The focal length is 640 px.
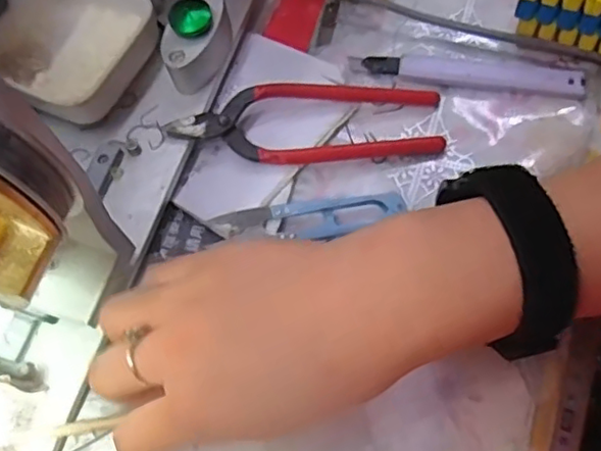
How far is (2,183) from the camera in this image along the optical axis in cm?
17.8

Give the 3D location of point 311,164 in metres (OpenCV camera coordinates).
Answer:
(0.007, -0.033, 0.352)

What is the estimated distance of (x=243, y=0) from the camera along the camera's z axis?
379 millimetres

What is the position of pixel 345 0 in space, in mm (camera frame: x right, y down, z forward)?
(29, -142, 402)

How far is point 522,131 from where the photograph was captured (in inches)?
13.96

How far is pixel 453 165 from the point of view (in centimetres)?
35.0

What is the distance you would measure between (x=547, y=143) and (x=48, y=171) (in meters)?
0.267

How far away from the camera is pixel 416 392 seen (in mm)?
301

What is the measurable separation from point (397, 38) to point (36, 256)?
263mm

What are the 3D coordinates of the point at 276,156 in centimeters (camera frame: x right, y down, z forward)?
(-1.3, -3.7, 34.2)

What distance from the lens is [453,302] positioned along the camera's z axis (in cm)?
21.3

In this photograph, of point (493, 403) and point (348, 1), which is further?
point (348, 1)

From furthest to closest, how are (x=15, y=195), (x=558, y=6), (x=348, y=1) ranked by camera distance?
(x=348, y=1) → (x=558, y=6) → (x=15, y=195)

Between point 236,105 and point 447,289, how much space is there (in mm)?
177

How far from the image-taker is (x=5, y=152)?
0.584 feet

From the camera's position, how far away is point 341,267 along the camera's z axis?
225mm

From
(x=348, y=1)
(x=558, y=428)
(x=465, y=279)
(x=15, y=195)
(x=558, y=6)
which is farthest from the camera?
(x=348, y=1)

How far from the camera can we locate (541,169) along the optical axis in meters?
0.347

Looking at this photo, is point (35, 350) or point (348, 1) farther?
point (348, 1)

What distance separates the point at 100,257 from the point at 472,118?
0.213m

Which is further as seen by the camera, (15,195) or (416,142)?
(416,142)

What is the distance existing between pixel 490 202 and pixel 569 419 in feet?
0.414

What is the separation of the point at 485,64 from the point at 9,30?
0.887ft
